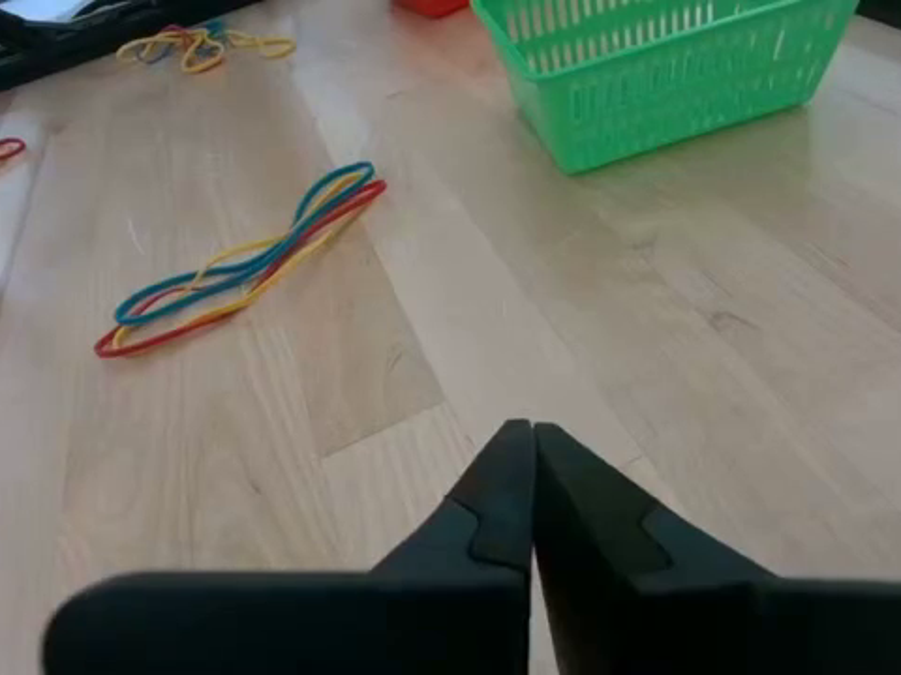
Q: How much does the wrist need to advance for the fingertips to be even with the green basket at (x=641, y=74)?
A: 6.9 inches
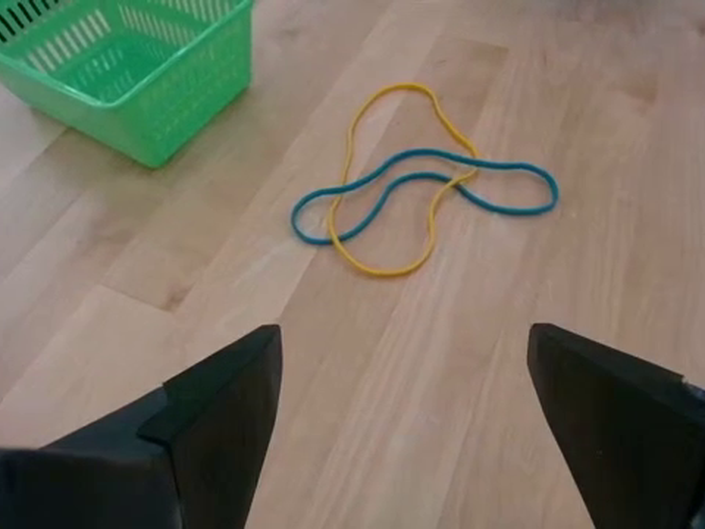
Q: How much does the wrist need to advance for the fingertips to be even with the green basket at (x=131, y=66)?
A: 10.1 inches
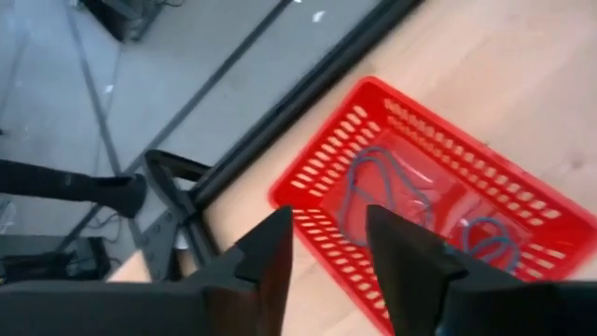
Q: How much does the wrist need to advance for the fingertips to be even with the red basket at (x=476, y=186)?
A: 3.5 inches
